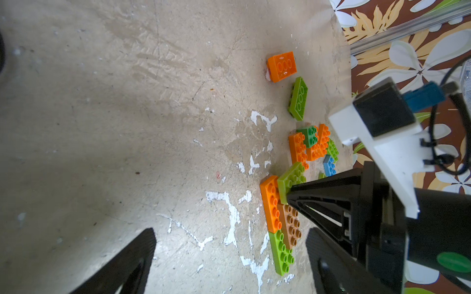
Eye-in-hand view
- Must the jaws be moved left so they line up with the orange brick located at (268, 187)? Answer in JSON.
- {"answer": false}
- Is the orange brick located at (268, 187) beyond where the jaws end up after a 0.052 m advance along their pointing direction? Answer in JSON.
- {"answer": true}
